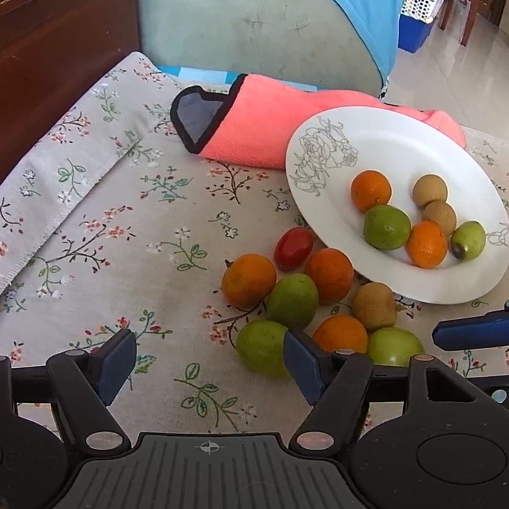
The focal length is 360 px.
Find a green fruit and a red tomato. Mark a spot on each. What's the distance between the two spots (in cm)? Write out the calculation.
Green fruit: pixel (292, 304), depth ≈ 18.1 cm
Red tomato: pixel (295, 247), depth ≈ 21.5 cm
Gap in the image plane ≈ 3.1 cm
Depth gap = 21.5 − 18.1 = 3.4 cm
Straight-line distance = √(gap in the image plane² + depth gap²) = √(3.1² + 3.4²) = 4.6 cm
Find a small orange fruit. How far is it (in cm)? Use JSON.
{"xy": [428, 245], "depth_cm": 20.4}
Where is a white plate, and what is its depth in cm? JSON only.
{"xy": [340, 143], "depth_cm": 28.4}
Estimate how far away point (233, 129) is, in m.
0.280
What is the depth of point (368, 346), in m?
0.174
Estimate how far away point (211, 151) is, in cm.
28.0
